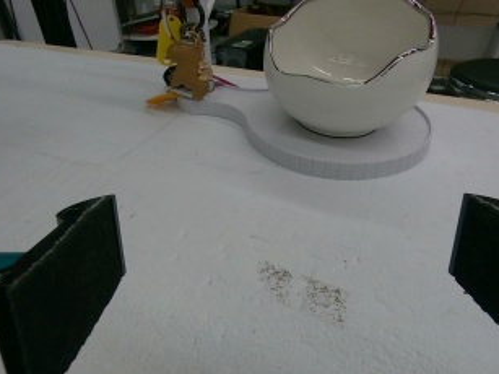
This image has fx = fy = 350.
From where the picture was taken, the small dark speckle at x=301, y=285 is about 7.7 inches away.
